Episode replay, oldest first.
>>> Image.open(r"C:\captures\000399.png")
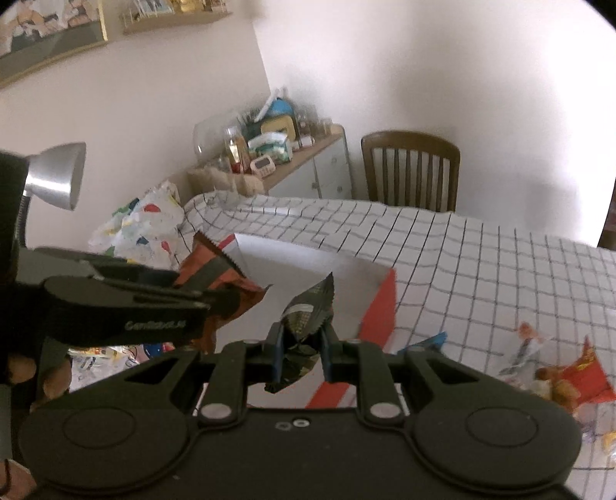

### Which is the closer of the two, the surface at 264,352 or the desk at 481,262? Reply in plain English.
Of the desk at 481,262 and the surface at 264,352, the one nearer the lens is the surface at 264,352.

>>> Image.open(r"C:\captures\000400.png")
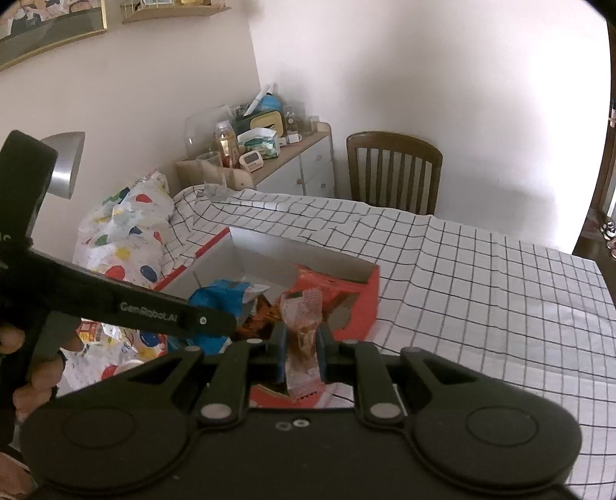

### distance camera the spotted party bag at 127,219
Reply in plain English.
The range from the camera to the spotted party bag at 127,219 is 0.609 meters.

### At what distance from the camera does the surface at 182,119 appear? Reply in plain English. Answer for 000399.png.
The distance between the camera and the surface at 182,119 comes out to 0.877 meters.

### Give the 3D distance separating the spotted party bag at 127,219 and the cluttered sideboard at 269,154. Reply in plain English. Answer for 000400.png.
The Euclidean distance from the spotted party bag at 127,219 to the cluttered sideboard at 269,154 measures 0.548 meters.

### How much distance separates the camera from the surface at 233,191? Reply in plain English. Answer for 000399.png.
Along the camera's viewing axis, the surface at 233,191 is 0.795 meters out.

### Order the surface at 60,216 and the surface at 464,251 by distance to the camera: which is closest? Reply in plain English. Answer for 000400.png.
Of the surface at 60,216 and the surface at 464,251, nearest the camera position is the surface at 464,251.

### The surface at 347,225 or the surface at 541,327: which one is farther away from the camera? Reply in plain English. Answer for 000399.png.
Checking the surface at 347,225 against the surface at 541,327, the farther from the camera turns out to be the surface at 347,225.

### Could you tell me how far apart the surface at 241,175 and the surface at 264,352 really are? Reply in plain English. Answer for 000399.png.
The surface at 241,175 and the surface at 264,352 are 0.795 meters apart.

